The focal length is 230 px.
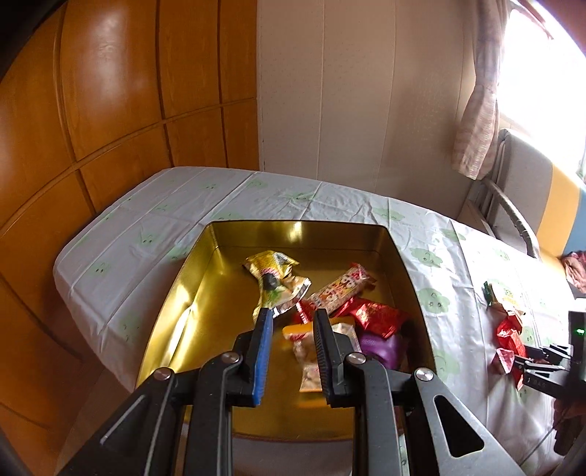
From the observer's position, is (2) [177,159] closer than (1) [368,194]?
No

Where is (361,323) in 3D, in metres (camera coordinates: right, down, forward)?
(0.077, 0.074, 0.233)

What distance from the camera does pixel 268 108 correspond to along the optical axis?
3.958 feet

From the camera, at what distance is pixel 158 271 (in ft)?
1.038

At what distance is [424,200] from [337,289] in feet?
4.294

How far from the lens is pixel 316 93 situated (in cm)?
105.7

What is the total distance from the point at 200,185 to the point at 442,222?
0.606 meters

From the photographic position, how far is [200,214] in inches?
17.11

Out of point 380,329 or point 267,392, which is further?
point 380,329

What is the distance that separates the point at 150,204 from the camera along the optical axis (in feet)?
1.569

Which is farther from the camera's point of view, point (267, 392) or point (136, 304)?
point (136, 304)

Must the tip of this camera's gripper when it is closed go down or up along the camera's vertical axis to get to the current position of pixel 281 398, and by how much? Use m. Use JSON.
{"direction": "down", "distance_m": 0.109}

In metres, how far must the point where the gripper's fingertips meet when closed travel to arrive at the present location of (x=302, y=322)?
0.117

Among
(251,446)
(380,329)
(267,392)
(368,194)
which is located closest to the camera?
(251,446)

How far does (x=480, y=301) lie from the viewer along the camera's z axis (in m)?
0.267

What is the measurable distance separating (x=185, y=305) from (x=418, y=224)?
449 millimetres

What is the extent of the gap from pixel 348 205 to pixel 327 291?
0.252m

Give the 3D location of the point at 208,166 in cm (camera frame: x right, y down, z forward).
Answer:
(-41.0, -44.1, 99.5)

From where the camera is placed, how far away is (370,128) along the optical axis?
109.1 centimetres

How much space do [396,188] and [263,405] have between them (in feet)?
4.578

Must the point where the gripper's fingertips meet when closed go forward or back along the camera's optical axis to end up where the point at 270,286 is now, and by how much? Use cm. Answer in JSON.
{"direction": "forward", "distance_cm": 11.9}

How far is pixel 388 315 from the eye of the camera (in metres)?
0.234

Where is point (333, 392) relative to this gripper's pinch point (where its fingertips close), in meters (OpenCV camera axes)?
(0.014, 0.011, -0.065)

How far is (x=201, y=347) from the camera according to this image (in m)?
0.232

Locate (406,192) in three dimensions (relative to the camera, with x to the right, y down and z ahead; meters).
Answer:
(0.724, -0.396, 1.250)

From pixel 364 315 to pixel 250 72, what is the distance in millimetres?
1407

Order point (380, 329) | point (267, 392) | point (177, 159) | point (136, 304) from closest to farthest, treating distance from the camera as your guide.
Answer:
1. point (267, 392)
2. point (380, 329)
3. point (136, 304)
4. point (177, 159)
